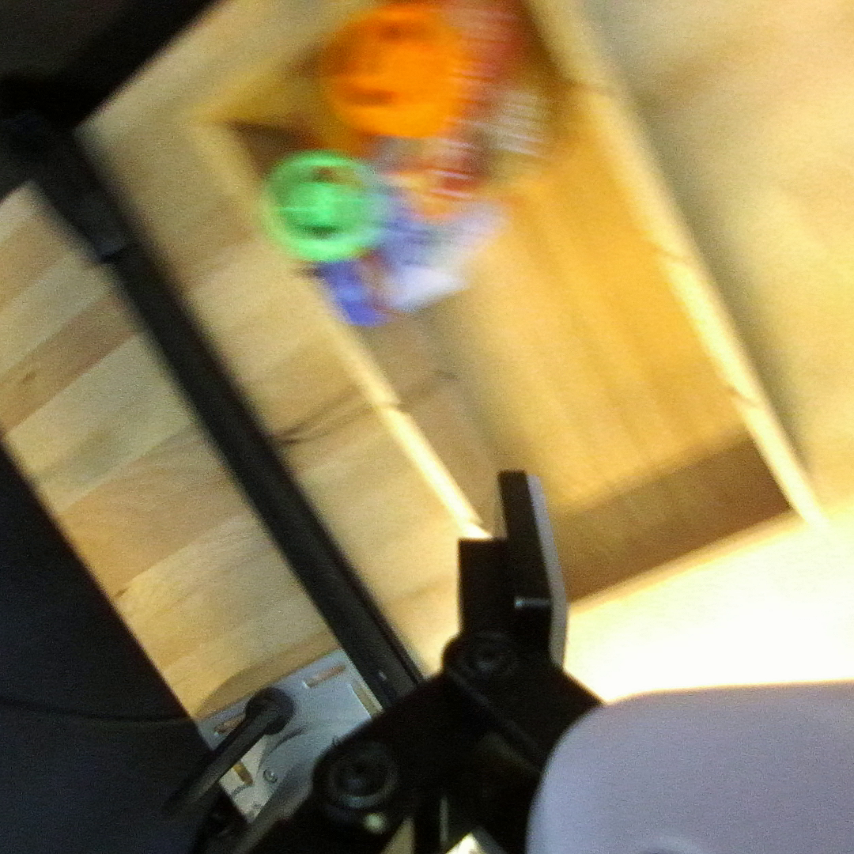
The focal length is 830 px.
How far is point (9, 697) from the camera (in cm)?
74.4
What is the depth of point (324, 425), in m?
0.430
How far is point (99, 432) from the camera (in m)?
0.475
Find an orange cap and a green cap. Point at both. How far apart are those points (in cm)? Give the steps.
Orange cap: pixel (395, 73), depth ≈ 21.3 cm
Green cap: pixel (323, 205), depth ≈ 23.8 cm
Difference in the image plane ≈ 3.4 cm
Depth difference = 23.8 - 21.3 = 2.5 cm
Distance = √(difference in the image plane² + depth difference²) = √(3.4² + 2.5²) = 4.2 cm
